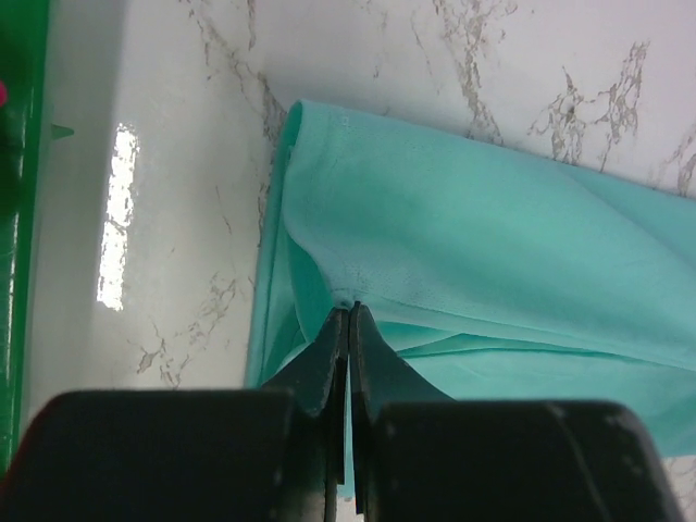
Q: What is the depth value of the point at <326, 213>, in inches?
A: Roughly 7in.
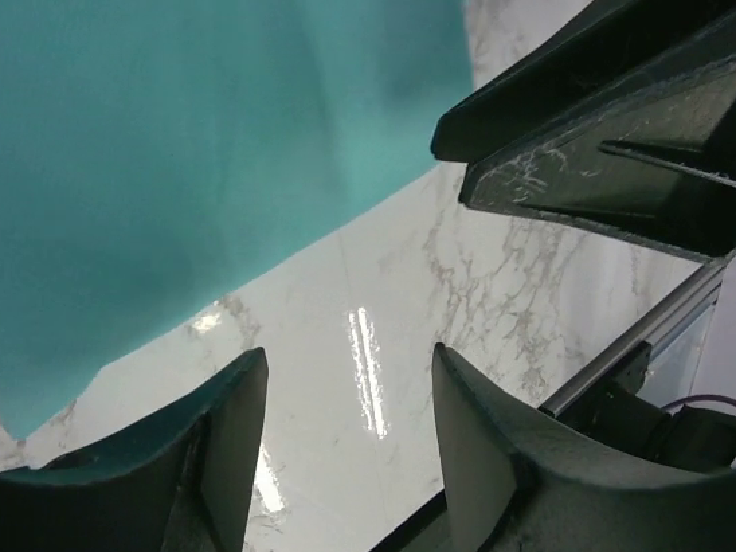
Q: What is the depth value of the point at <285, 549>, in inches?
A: Roughly 12in.
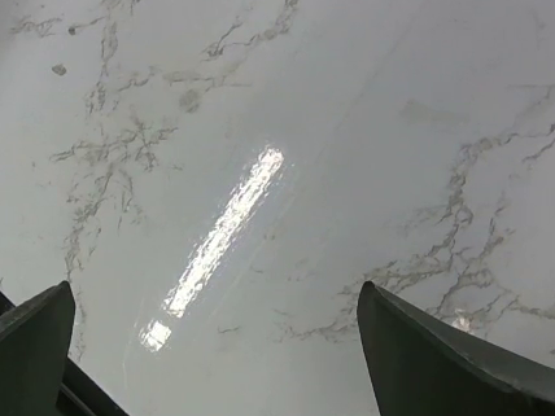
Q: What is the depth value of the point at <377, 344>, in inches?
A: Roughly 5in.
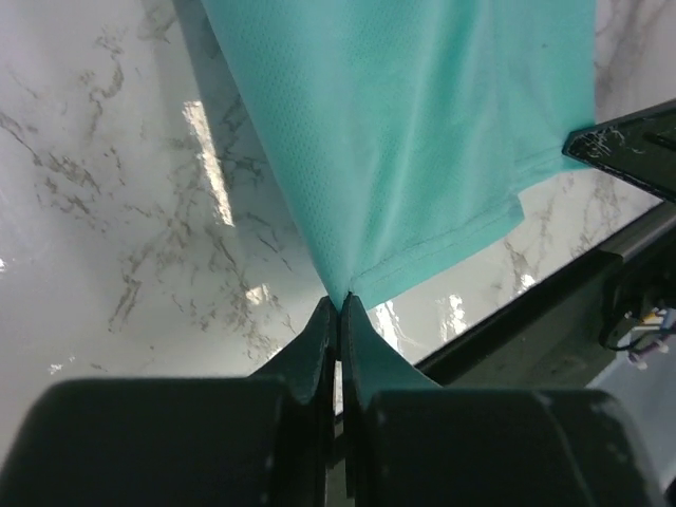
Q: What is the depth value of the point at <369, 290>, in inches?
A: Roughly 7in.
